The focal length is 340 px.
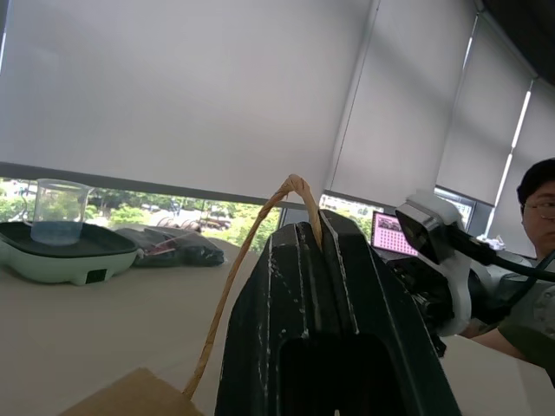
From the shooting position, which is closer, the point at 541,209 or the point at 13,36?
the point at 13,36

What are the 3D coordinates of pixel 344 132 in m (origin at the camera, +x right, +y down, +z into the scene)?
(0.301, -0.353, 1.579)

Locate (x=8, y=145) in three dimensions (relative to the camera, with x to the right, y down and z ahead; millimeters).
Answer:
(-533, -124, 660)

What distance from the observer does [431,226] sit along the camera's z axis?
0.25 metres

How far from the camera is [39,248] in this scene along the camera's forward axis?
19.11 inches

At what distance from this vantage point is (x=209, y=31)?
963mm

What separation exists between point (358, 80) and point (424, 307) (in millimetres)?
1490

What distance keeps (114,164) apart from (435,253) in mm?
791

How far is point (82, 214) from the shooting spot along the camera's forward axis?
56.6cm

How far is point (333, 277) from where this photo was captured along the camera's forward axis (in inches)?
2.57

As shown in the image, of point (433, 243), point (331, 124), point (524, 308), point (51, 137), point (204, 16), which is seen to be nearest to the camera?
point (433, 243)

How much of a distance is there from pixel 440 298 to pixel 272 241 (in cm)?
24.0

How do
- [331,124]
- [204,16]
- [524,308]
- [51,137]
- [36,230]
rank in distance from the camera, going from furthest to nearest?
[331,124], [204,16], [51,137], [36,230], [524,308]

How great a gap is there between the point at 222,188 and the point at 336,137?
0.67 meters

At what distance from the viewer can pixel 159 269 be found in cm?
62.3

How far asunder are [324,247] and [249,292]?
0.062 feet

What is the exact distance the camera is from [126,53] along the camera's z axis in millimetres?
808

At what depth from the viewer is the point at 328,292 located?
64 millimetres

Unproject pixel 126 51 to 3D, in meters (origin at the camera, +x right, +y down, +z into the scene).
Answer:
(-0.367, -0.376, 0.808)

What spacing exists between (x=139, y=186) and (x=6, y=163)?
0.29 metres

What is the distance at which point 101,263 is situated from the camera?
495mm

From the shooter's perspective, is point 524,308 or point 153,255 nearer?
point 524,308

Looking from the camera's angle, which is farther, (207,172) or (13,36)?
(207,172)
